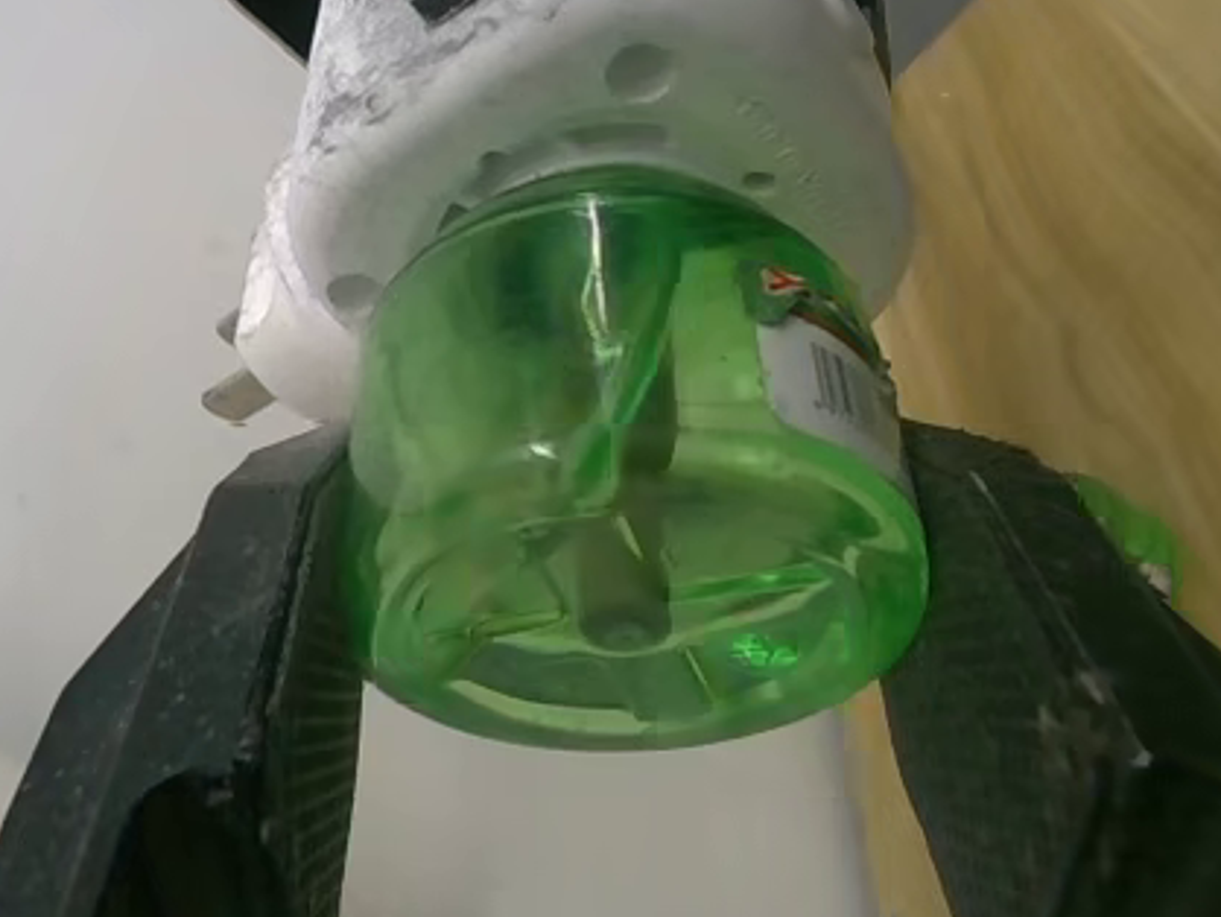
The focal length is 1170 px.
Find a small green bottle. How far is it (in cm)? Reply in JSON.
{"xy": [638, 524], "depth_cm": 7.3}
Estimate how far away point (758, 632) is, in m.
0.083
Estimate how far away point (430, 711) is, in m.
0.087
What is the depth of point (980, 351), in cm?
43.4
